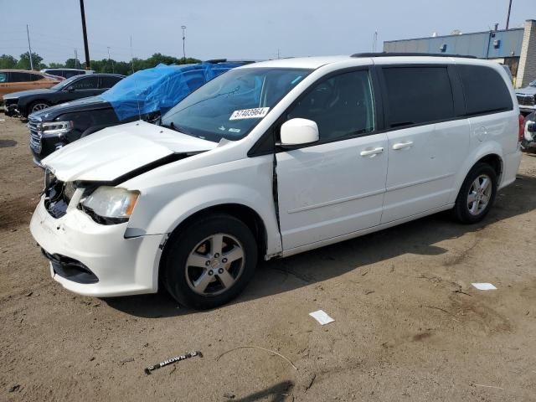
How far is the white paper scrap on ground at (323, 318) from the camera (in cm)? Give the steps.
Opposite edges: (309, 314), (333, 321)
Real size ≈ 18.8 cm
Apparent size = √((333 - 309)² + (321 - 314)²) = 25 px
Focal length ≈ 460 px
Distance = focal length × real size / apparent size = 460 × 18.8 / 25 = 345.9 cm
